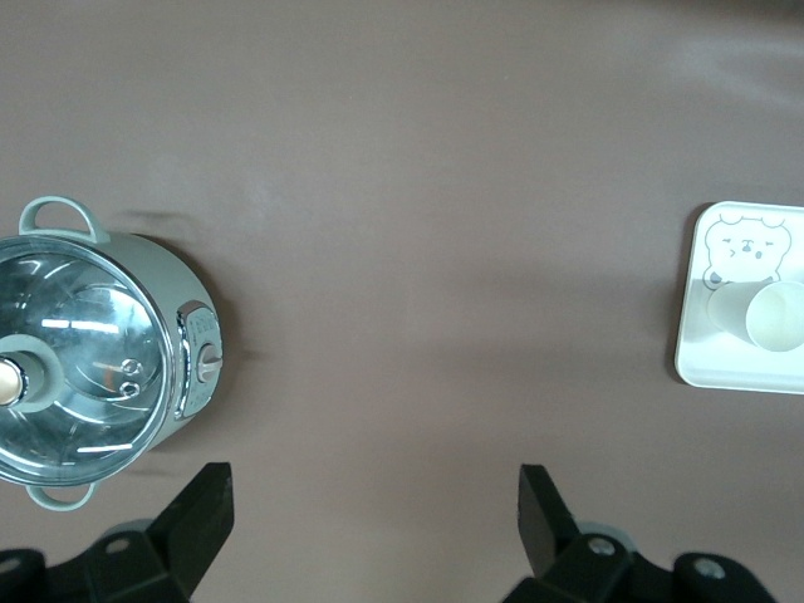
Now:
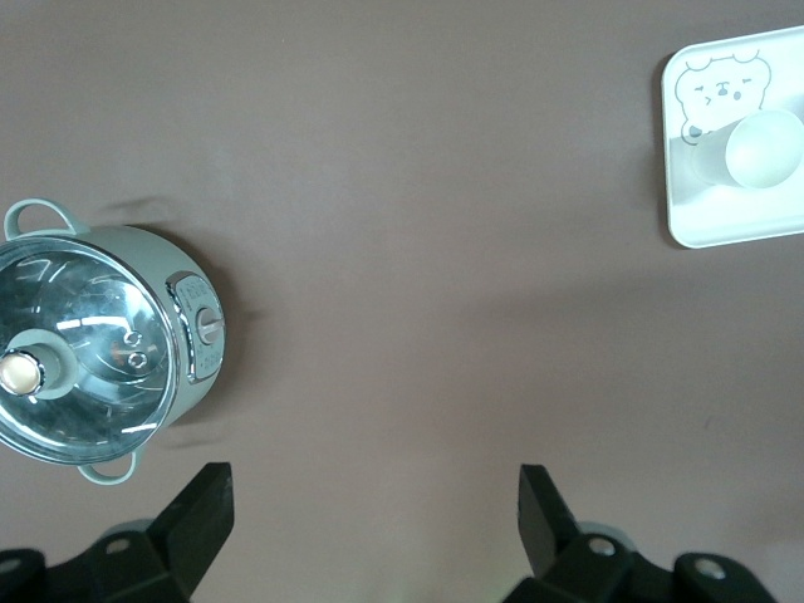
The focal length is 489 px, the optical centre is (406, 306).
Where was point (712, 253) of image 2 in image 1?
[709, 393]
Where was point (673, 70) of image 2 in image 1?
[708, 219]
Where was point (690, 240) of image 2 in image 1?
[692, 377]
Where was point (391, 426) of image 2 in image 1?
[364, 496]
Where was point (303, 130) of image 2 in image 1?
[348, 186]
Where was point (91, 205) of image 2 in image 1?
[110, 206]
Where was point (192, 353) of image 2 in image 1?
[186, 386]
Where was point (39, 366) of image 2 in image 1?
[23, 376]
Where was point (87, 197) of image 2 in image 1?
[108, 197]
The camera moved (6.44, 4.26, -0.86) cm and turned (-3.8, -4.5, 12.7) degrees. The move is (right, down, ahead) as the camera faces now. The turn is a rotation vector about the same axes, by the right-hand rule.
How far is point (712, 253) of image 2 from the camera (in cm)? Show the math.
Same point in image 1: (709, 393)
Lens distortion: small
Without the rotation = (709, 393) rotated by (3.8, 4.5, -12.7) degrees = (772, 288)
Disparity in x = 772 − 712 = 60 px
Pixels from centre = 772 − 406 = 366 px
Depth = (focal length × move right − pixels from centre × move ahead) ÷ disparity = (489 × 6.44 − 366 × (-0.86)) ÷ 60 = (3149.16 − (-314.76)) ÷ 60 = 3463.92 ÷ 60 = 57.7 cm
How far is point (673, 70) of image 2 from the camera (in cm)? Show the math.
Same point in image 1: (708, 219)
Lens distortion: small
Without the rotation = (708, 219) rotated by (3.8, 4.5, -12.7) degrees = (737, 106)
Disparity in x = 737 − 673 = 64 px
Pixels from centre = 737 − 406 = 331 px
Depth = (focal length × move right − pixels from centre × move ahead) ÷ disparity = (489 × 6.44 − 331 × (-0.86)) ÷ 64 = (3149.16 − (-284.66)) ÷ 64 = 3433.82 ÷ 64 = 53.7 cm
